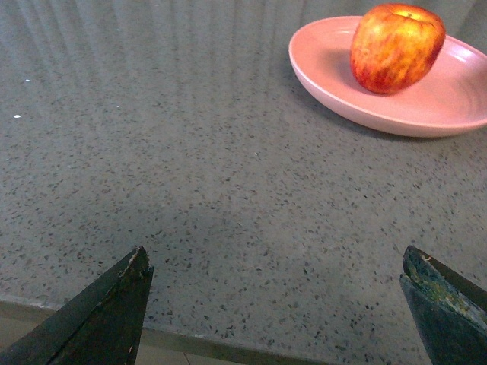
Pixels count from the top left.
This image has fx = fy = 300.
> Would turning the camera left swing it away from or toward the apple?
away from
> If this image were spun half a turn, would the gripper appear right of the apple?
yes
